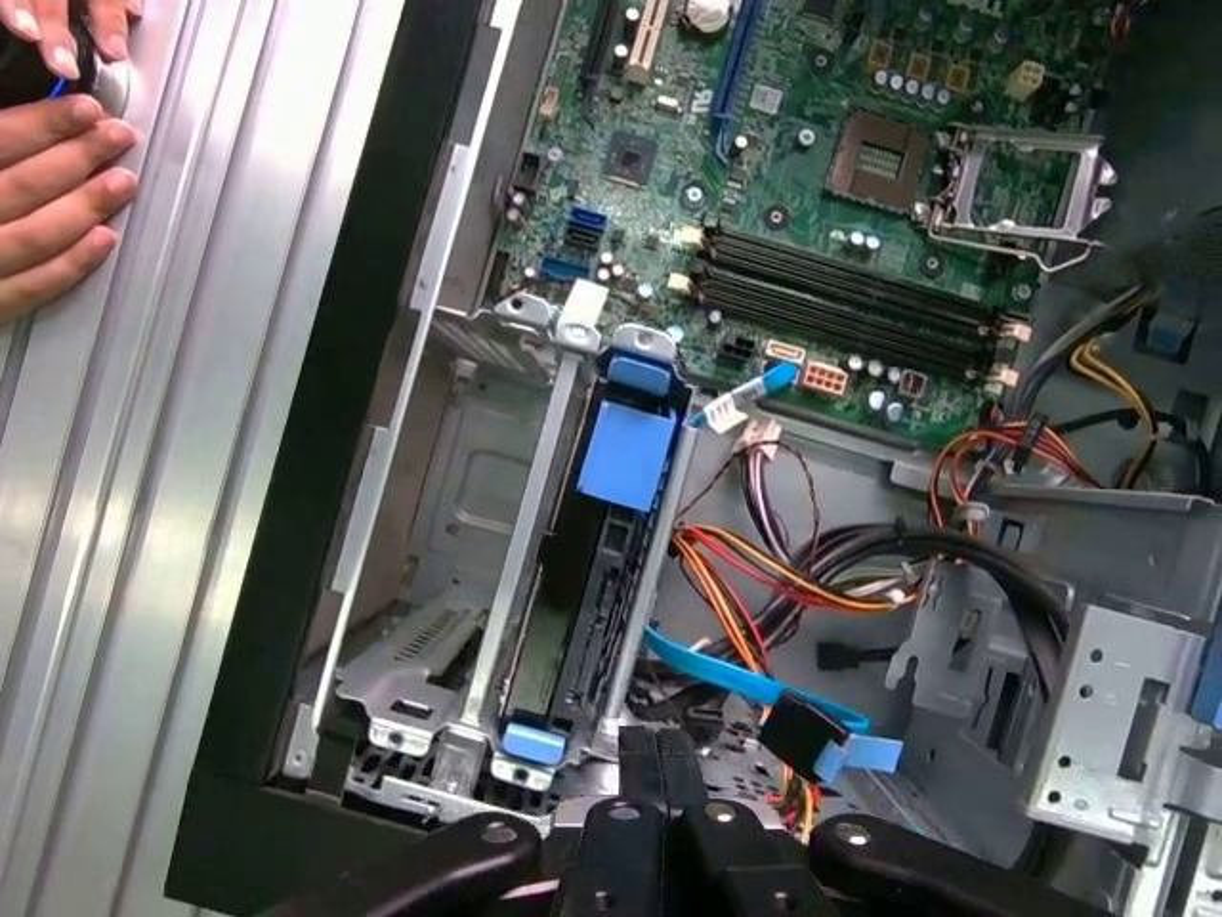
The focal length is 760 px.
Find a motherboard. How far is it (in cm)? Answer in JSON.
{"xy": [745, 163], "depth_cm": 34.4}
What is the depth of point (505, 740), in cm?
20.1
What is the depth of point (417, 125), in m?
0.19
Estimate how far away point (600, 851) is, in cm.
10.0
